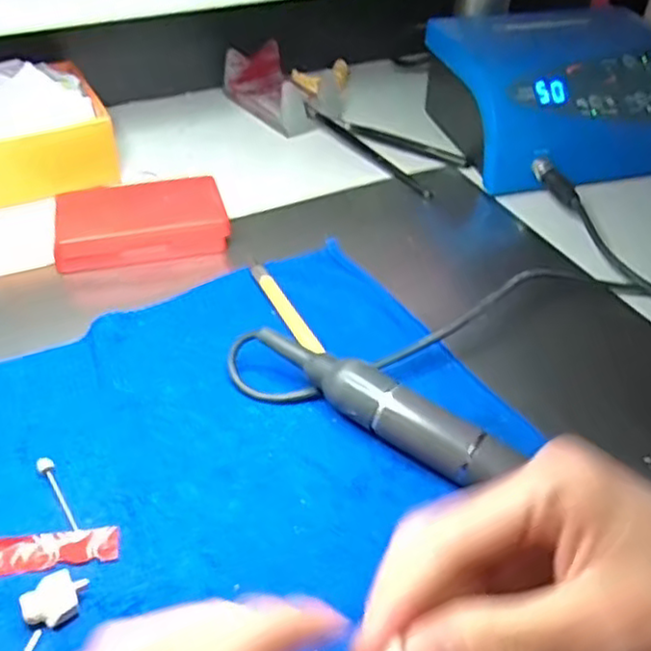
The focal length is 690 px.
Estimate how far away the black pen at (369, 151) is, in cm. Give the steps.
Opposite edges: (305, 105), (431, 198)
True span parallel to the image plane ≈ 12.6 cm
Span in the image = √((431 - 305)² + (198 - 105)²) = 157 px
Depth = focal length · true span / span in the image = 690 · 12.6 / 157 = 55.4 cm
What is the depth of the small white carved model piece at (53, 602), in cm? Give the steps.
Opposite edges: (26, 624), (87, 579)
True span parallel to the image plane ≈ 2.9 cm
Span in the image = √((87 - 26)² + (624 - 579)²) = 76 px
Depth = focal length · true span / span in the image = 690 · 2.9 / 76 = 26.3 cm
